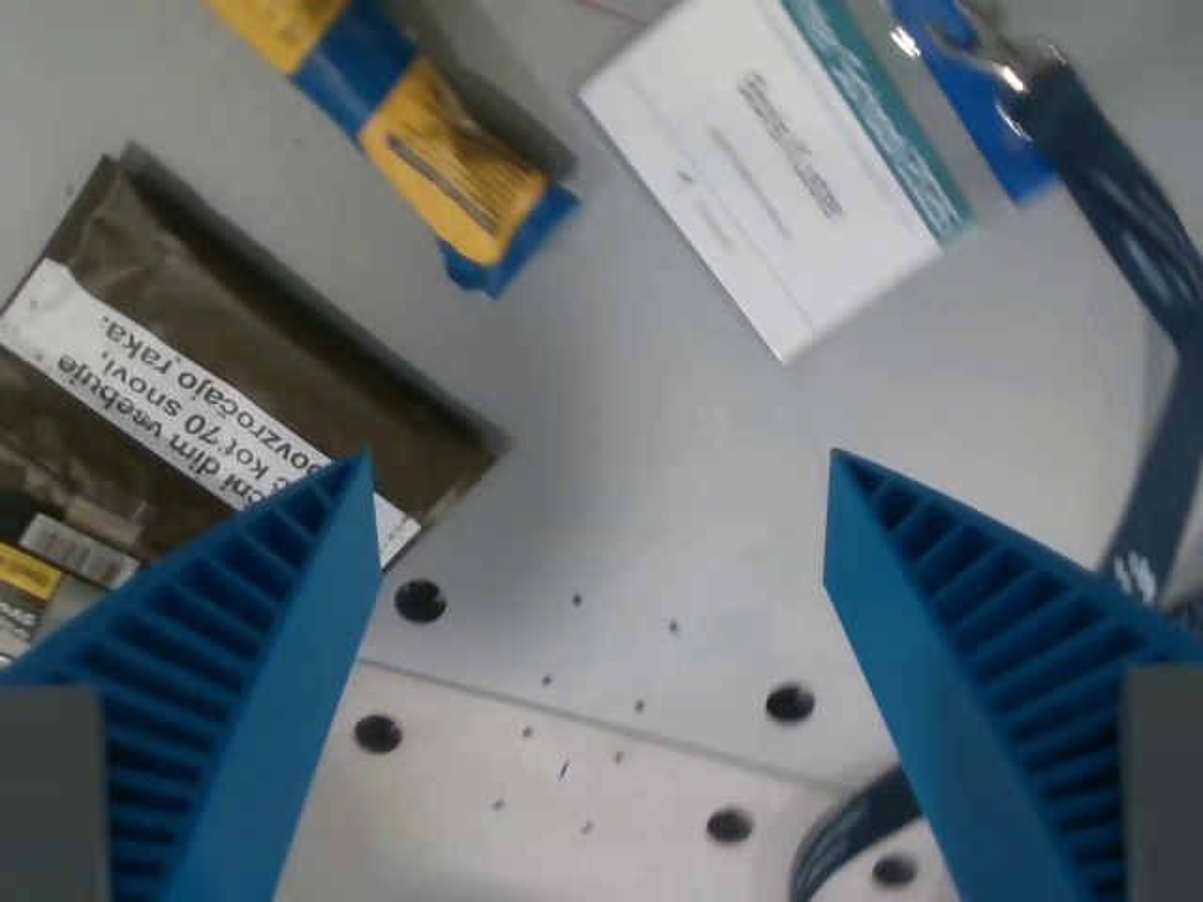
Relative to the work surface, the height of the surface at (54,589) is 2.8 cm.
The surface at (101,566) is 2.2 cm above the work surface.
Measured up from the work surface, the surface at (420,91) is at 2.9 cm.
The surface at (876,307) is 0.0 cm above the work surface.
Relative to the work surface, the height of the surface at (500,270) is 2.8 cm.
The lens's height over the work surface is 34.2 cm.
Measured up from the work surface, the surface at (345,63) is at 3.3 cm.
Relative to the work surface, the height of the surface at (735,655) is 0.0 cm.
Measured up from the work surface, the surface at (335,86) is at 3.2 cm.
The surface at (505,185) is 2.6 cm above the work surface.
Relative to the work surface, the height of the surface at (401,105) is 3.2 cm.
